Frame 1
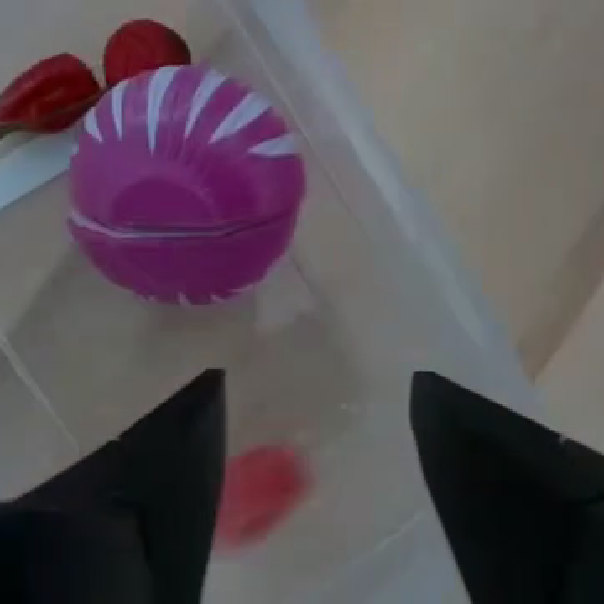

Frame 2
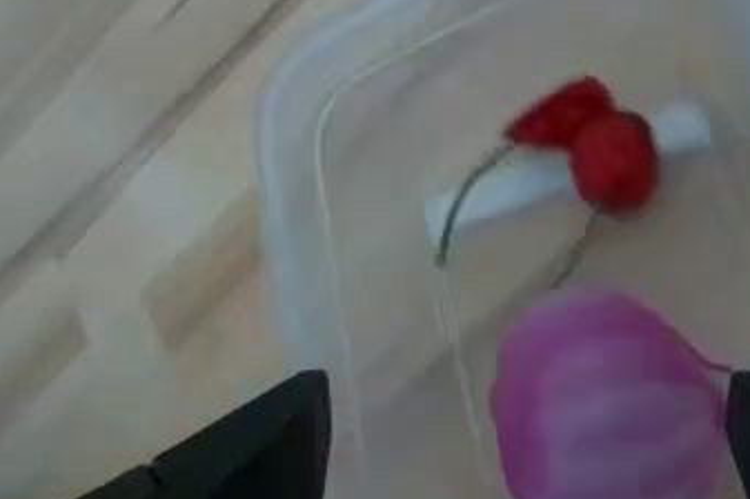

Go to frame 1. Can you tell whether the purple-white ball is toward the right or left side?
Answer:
left
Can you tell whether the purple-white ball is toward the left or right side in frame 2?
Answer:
right
